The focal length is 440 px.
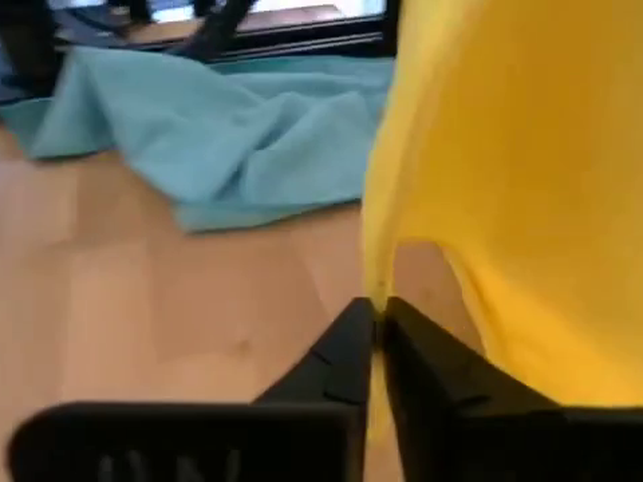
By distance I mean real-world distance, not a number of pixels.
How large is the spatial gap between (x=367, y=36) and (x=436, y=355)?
480mm

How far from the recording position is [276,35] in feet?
1.552

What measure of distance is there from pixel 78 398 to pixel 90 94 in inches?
9.21

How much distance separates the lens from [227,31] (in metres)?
0.418

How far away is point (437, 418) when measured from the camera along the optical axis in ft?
0.209

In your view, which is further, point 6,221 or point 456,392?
point 6,221

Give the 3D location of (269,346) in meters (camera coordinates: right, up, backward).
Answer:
(-0.028, -0.058, -0.239)

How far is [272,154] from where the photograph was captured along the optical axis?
0.334 metres

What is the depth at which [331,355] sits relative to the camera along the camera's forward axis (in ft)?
0.239

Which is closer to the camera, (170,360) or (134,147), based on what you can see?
(170,360)

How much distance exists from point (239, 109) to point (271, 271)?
6.78 inches

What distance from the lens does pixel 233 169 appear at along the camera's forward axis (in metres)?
0.328

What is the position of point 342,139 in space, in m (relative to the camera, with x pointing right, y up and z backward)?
(0.017, 0.082, -0.352)

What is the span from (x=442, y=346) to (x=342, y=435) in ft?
0.147

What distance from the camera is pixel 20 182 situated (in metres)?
0.337

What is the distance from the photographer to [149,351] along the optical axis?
9.32 inches

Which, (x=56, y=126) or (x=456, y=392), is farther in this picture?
(x=56, y=126)

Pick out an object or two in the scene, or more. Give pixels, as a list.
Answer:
- yellow towel (377, 284)
